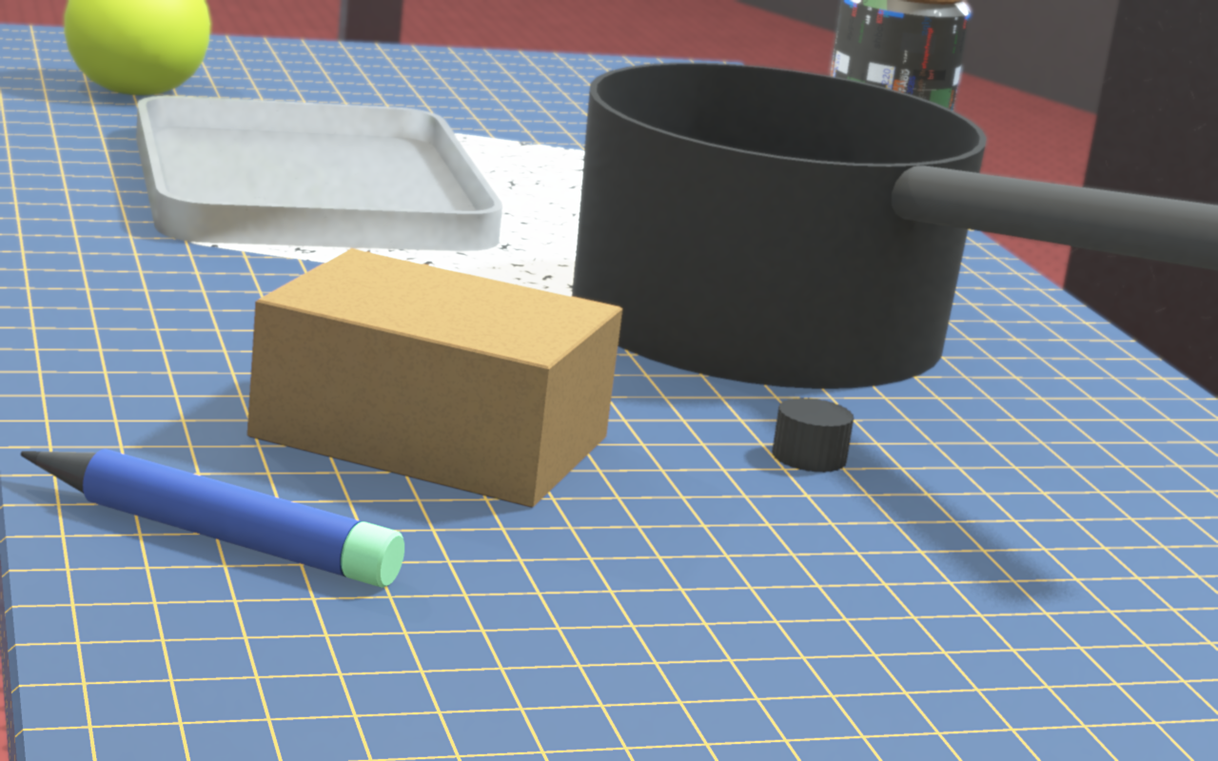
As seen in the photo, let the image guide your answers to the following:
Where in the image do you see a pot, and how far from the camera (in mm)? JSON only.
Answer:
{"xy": [812, 230], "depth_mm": 869}

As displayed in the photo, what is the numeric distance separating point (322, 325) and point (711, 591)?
6.50 inches

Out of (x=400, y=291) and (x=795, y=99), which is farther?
(x=795, y=99)

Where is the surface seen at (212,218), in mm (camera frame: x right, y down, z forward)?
(-176, -72, 979)

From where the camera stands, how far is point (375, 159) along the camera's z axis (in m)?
1.136

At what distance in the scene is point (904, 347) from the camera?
2.985 ft

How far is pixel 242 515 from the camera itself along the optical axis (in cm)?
68.8

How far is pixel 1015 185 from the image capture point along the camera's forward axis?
2.697 ft

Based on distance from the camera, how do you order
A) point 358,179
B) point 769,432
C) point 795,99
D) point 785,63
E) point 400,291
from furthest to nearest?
point 785,63, point 358,179, point 795,99, point 769,432, point 400,291

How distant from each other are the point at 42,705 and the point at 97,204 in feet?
1.527

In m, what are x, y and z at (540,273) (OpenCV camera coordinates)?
(-0.031, -0.048, 0.998)

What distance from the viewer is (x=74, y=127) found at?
1.138m

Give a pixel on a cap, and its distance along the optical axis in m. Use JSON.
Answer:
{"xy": [813, 435], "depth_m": 0.807}

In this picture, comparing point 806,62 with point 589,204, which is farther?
point 806,62

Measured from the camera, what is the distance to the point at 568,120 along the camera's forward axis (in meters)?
1.276

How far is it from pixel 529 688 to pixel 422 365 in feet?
0.508

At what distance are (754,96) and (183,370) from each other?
0.319 metres

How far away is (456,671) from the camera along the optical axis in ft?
2.091

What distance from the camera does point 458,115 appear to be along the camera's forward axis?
49.47 inches
